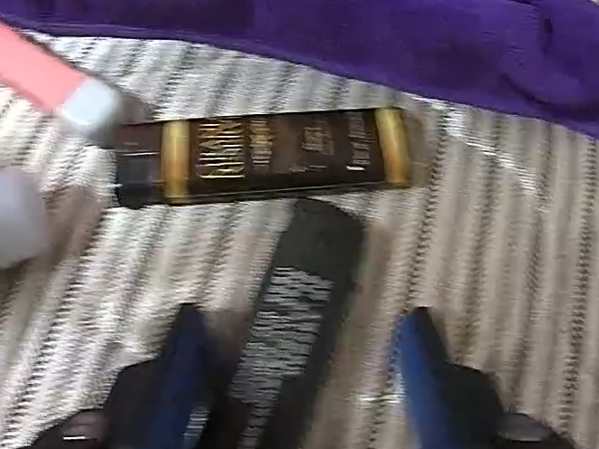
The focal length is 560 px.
The real width of the brown-and-gold tube at (265, 157) is roughly 22 millimeters.
The brown-and-gold tube at (265, 157) appears at a camera distance of 137 millimeters.
The black tube at (301, 304) and the pink tube at (29, 73) differ in depth, and the closer of them is the black tube.
The actual length of the brown-and-gold tube at (265, 157) is close to 77 millimeters.
